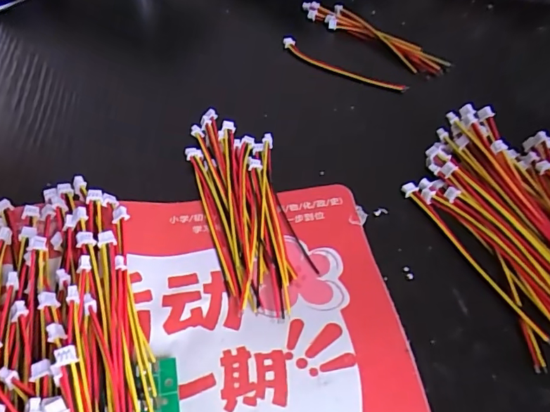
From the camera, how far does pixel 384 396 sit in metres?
0.127

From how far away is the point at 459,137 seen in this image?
7.35 inches

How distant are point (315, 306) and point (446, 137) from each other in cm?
9.4

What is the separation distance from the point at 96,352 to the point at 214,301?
3.8 centimetres

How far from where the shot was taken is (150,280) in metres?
0.156

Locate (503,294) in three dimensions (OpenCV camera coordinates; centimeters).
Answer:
(7.4, 2.9, 15.0)

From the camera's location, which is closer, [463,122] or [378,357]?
[378,357]

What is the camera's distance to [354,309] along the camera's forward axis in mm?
145

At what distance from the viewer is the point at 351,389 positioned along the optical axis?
127 mm

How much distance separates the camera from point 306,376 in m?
0.130

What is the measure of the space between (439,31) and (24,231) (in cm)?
25.9

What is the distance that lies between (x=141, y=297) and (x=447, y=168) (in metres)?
0.122

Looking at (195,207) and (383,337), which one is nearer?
(383,337)

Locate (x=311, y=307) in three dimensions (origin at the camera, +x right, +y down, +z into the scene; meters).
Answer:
(0.011, 0.032, 0.147)

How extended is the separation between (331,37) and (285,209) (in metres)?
0.127

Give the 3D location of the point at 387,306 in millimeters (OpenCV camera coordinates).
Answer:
(35, 31, 143)

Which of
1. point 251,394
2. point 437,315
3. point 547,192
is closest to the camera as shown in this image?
point 251,394

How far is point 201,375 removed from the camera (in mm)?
133

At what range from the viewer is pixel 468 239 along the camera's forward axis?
168 mm

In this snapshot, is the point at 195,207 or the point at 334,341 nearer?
the point at 334,341

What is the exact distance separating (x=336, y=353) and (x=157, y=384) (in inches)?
2.01

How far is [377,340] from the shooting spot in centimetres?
13.6

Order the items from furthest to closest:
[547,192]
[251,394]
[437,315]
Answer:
[547,192], [437,315], [251,394]
